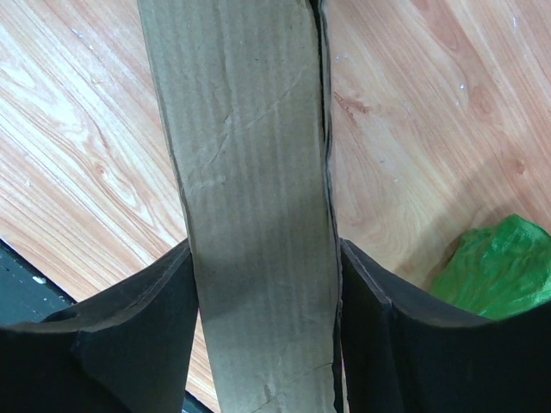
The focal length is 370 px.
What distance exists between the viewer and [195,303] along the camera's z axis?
0.13 metres

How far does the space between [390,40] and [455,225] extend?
119 mm

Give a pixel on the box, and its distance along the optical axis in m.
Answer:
[258, 172], 0.114 m

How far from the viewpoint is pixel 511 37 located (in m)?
0.20

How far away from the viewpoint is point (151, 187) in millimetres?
209

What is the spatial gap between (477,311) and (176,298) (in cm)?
14.9

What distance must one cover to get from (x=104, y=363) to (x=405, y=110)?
0.20 m

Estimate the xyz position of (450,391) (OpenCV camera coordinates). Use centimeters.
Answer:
(2.7, 2.8, 5.7)

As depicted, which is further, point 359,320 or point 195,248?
point 195,248

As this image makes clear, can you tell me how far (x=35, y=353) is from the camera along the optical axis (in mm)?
47

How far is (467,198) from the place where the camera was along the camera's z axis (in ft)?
0.75

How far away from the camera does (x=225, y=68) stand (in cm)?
10.4

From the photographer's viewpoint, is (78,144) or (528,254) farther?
(78,144)

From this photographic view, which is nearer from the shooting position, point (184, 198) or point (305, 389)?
point (184, 198)

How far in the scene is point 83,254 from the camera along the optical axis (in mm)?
218

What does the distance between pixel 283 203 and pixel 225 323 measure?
0.05 m

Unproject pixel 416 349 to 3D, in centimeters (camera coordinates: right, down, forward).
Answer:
(2.4, 2.4, 6.3)

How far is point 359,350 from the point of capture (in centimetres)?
10.2
